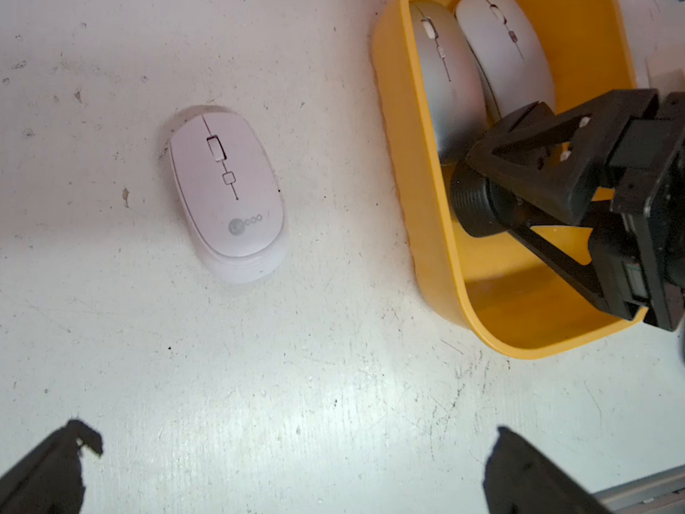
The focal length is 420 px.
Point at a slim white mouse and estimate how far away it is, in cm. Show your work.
Position in the image: (224, 174)
Opposite edges: (205, 112), (255, 279)
Span in the image = sqrt((255 - 205)**2 + (279 - 112)**2) = 174 px
True span ~ 9.9 cm
Distance = focal length * true span / span in the image = 420 * 9.9 / 174 = 23.9 cm
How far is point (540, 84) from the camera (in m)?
0.304
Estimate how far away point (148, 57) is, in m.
0.267
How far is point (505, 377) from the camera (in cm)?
31.0
